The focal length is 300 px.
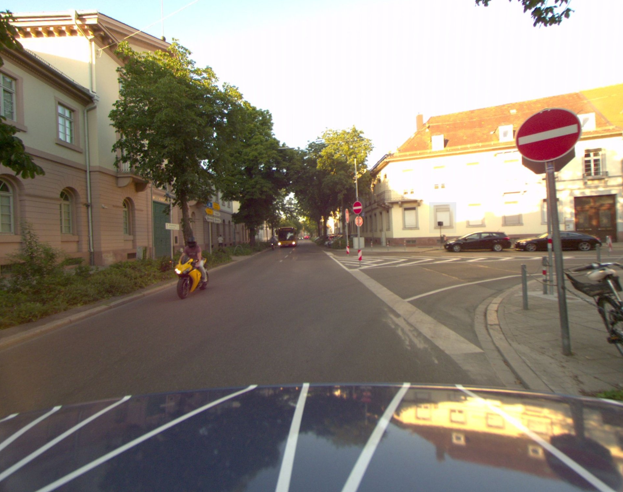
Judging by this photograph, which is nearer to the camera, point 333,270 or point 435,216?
point 333,270

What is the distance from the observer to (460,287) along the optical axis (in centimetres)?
888

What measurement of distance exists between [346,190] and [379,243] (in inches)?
290

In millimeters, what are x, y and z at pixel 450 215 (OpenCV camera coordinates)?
(12422, -2762, 26696)

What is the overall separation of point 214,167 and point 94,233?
7408 mm

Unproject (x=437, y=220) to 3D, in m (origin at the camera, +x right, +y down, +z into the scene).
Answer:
(11.46, -2.37, 27.31)

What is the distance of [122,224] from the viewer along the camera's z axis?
17907 millimetres

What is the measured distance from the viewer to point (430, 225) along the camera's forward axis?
27.4 m

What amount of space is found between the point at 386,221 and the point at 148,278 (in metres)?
24.5

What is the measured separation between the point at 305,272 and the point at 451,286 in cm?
610

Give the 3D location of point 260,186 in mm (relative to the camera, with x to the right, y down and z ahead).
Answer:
(-4932, -5799, 28617)

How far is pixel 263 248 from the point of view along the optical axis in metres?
37.0

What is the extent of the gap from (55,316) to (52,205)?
10077 mm

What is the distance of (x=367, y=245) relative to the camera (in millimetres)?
34271

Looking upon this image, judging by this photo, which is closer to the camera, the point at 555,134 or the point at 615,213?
the point at 555,134

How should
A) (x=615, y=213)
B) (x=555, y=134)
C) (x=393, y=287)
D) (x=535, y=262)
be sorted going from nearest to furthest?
(x=555, y=134) → (x=393, y=287) → (x=535, y=262) → (x=615, y=213)

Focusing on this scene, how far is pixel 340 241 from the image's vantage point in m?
30.9

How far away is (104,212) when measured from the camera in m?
16.4

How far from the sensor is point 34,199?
12667 mm

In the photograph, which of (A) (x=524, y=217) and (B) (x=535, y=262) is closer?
(B) (x=535, y=262)

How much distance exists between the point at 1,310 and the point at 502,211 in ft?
98.7

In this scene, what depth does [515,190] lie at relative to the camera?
2426 cm

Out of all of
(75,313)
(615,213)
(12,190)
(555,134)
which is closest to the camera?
(555,134)
